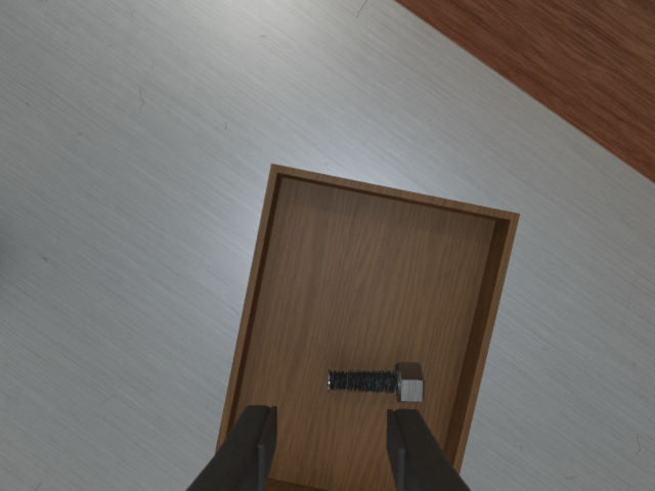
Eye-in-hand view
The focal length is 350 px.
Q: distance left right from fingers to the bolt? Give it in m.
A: 0.024 m to the right.
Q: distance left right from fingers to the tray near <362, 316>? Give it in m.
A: 0.016 m to the right.
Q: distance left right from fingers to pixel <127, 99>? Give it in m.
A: 0.113 m to the left.
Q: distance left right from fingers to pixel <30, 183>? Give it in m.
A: 0.170 m to the left.
